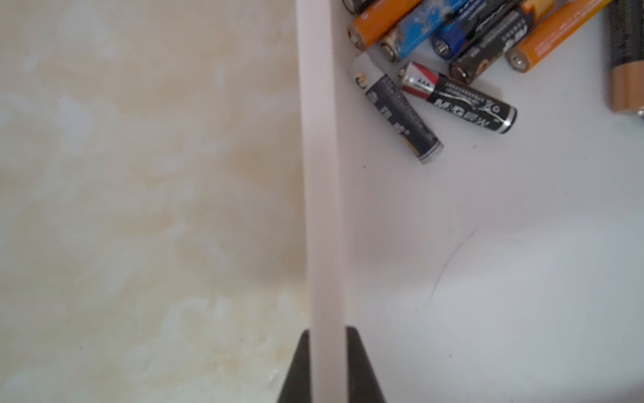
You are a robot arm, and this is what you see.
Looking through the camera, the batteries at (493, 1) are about 0.115 m away.
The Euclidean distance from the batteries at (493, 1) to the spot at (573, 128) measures 0.056 m.
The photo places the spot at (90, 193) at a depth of 0.121 m.
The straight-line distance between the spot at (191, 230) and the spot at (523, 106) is 0.135 m.
